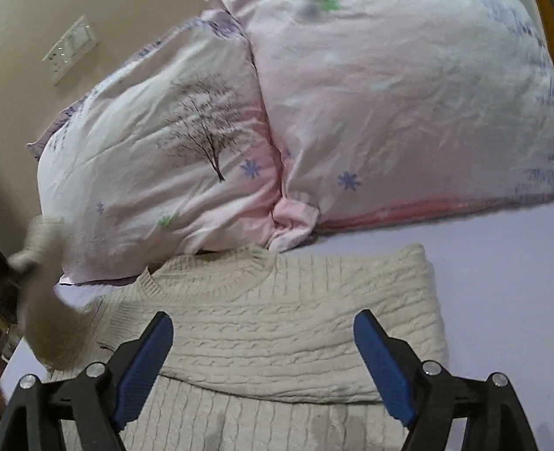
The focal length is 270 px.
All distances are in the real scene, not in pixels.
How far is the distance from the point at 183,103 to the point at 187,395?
32.8 centimetres

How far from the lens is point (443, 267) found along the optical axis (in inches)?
9.20

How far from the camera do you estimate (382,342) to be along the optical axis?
0.09m

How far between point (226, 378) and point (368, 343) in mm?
158

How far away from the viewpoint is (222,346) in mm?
231

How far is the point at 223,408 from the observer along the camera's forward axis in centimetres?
18.8

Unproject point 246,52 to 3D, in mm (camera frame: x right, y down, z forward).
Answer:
(-38, -234, 305)

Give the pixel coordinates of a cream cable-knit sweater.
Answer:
[278, 319]

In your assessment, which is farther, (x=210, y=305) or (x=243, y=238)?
(x=243, y=238)

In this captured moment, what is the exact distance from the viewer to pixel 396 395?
68 mm

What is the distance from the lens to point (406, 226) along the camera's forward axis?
11.82 inches

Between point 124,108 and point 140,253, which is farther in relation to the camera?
point 140,253

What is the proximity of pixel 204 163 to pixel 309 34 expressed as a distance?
0.20 meters

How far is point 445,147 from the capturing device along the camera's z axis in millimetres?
233

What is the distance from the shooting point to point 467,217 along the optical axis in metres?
0.27

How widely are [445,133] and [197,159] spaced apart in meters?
0.29

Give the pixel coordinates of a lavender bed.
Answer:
[526,275]

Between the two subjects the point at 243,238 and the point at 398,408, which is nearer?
the point at 398,408

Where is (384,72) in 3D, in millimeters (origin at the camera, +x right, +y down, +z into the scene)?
(106, -153, 218)
